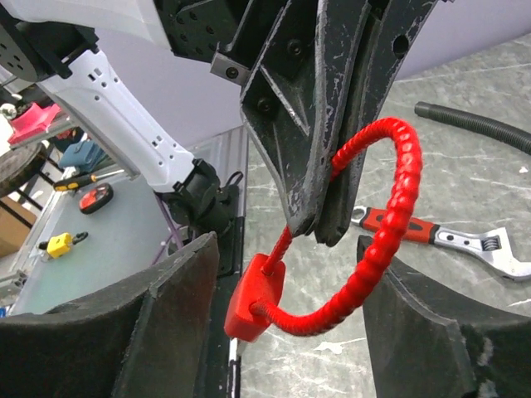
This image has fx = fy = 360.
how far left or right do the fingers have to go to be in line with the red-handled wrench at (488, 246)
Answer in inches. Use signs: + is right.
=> +9.2
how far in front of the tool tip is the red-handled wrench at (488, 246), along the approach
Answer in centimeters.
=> 15.5
